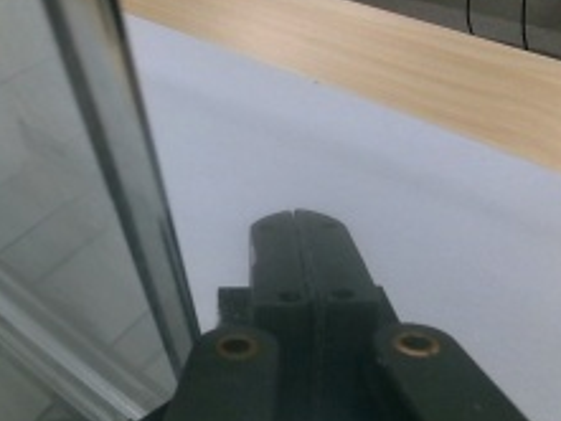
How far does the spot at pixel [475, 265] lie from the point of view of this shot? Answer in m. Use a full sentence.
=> The z-distance from the camera to the spot at pixel [475, 265] is 0.203 metres.
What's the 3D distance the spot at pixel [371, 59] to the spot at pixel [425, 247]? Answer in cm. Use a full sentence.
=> The distance of the spot at pixel [371, 59] from the spot at pixel [425, 247] is about 14.8 centimetres.
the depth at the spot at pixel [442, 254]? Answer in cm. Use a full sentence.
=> The estimated depth of the spot at pixel [442, 254] from the camera is 20.6 centimetres.
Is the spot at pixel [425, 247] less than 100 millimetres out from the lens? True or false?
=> False.
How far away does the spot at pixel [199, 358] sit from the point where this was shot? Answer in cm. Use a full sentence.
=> The spot at pixel [199, 358] appears at a camera distance of 6.8 centimetres.
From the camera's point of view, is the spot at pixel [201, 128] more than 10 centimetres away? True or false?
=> True.
